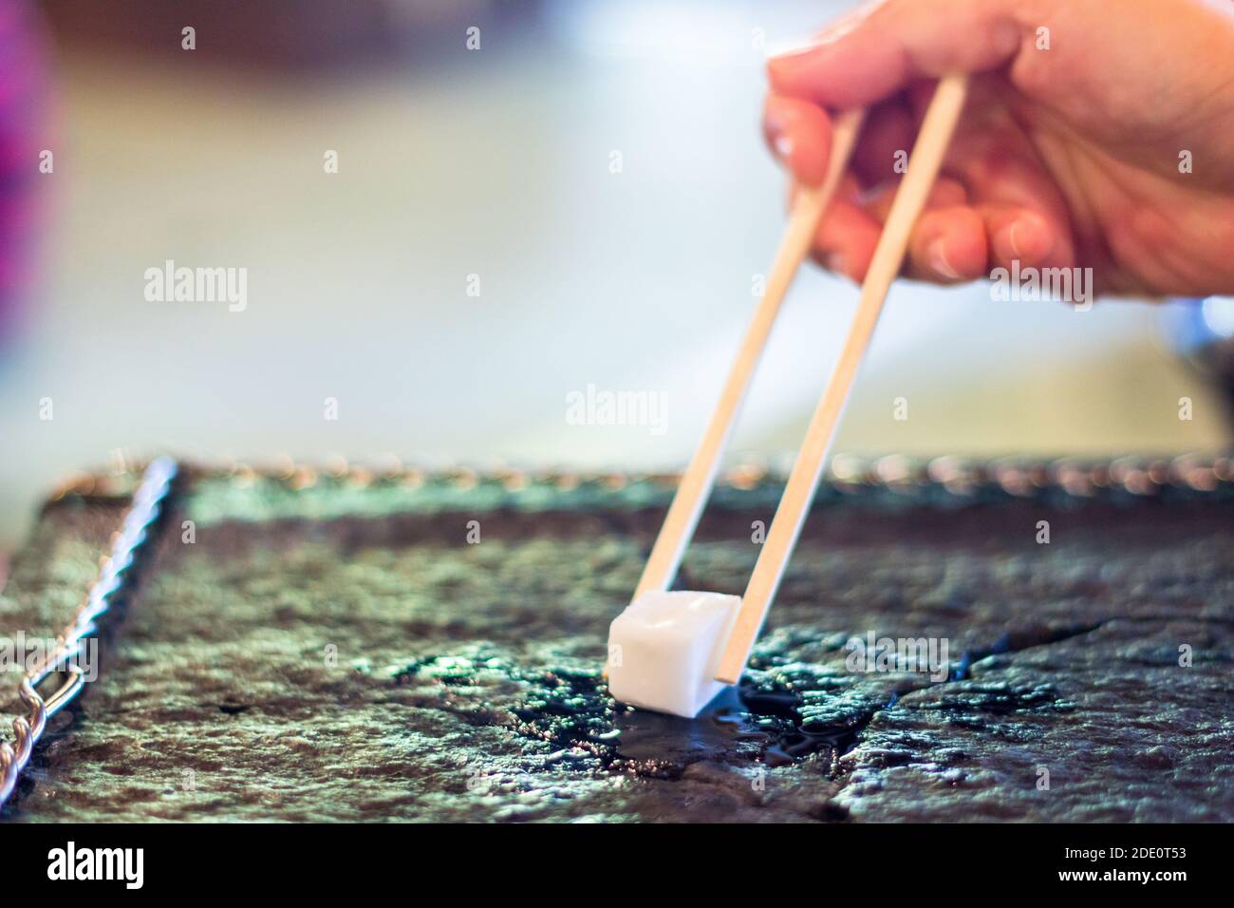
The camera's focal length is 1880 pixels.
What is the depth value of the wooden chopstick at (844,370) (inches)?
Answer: 19.0 inches
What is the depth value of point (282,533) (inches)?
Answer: 23.6 inches
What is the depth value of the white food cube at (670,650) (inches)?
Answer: 17.6 inches
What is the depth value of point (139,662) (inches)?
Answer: 19.5 inches
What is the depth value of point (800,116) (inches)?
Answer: 22.0 inches
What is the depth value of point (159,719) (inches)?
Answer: 18.2 inches
